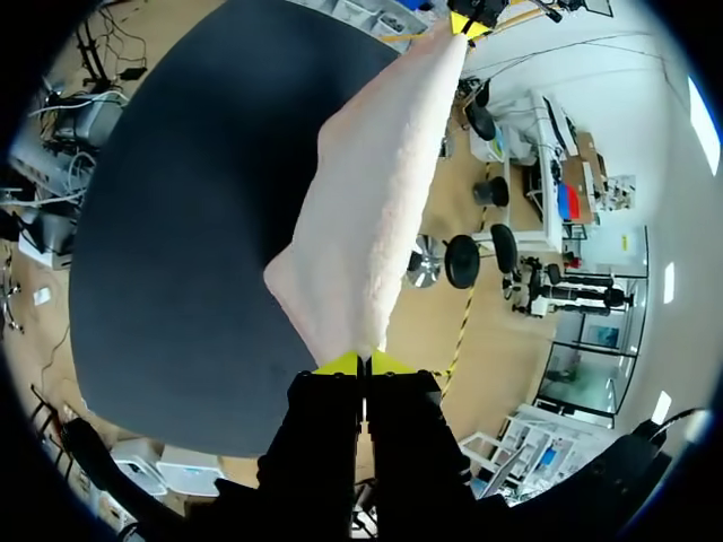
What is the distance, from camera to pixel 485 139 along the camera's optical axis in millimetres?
1285

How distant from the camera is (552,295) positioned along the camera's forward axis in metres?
2.083

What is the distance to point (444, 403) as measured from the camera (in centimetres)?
179.1

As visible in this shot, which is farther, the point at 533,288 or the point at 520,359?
the point at 520,359

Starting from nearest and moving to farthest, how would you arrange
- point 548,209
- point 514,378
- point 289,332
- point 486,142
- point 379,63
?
point 289,332 < point 379,63 < point 548,209 < point 486,142 < point 514,378

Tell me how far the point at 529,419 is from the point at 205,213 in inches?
169.30

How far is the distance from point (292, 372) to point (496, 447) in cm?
423.6

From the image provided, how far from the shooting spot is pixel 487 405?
2228 millimetres

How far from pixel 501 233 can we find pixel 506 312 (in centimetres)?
150.4

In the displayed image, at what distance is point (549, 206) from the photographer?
1.262m

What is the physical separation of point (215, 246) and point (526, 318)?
132.16 inches

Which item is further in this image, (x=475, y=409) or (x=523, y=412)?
(x=523, y=412)

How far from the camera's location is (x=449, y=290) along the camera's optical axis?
1.721 m

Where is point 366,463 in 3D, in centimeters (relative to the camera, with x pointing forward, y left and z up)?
(140.0, 0.2, -153.4)

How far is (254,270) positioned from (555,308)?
2990 mm

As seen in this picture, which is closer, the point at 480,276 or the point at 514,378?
the point at 480,276

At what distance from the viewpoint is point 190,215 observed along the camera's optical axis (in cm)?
31.6

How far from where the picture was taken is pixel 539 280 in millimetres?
2003

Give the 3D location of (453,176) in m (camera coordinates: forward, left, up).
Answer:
(1.712, -0.689, 0.724)

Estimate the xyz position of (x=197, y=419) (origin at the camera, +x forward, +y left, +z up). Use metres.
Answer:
(0.309, 0.338, -0.302)

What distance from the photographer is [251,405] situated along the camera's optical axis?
37.2 centimetres

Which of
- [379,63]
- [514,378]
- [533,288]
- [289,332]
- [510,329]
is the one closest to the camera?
[289,332]

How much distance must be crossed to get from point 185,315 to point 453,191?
183.8 cm
